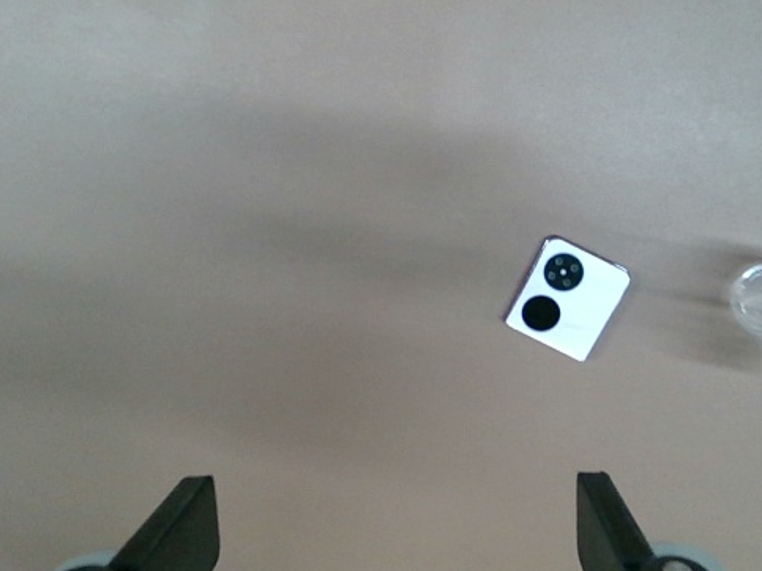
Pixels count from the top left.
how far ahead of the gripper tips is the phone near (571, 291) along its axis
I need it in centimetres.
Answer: 34.8cm
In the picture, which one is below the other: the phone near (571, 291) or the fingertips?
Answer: the fingertips
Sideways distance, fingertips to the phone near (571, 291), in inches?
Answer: 5.0in right
